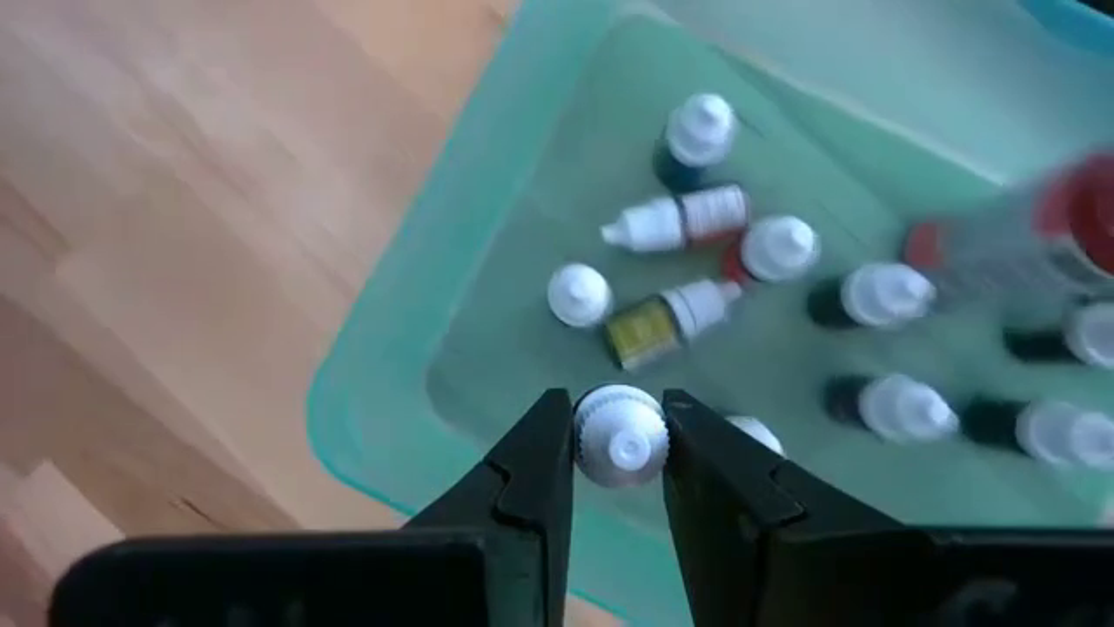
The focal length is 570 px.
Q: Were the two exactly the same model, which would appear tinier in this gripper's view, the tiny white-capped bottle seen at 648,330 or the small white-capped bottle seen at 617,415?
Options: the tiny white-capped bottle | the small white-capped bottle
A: the tiny white-capped bottle
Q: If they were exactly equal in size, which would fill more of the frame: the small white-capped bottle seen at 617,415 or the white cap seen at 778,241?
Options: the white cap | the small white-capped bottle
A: the small white-capped bottle
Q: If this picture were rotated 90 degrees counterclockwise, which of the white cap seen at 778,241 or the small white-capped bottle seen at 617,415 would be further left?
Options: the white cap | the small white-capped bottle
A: the white cap
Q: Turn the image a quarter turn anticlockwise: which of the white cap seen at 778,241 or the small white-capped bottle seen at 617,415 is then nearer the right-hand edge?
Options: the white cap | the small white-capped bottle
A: the small white-capped bottle
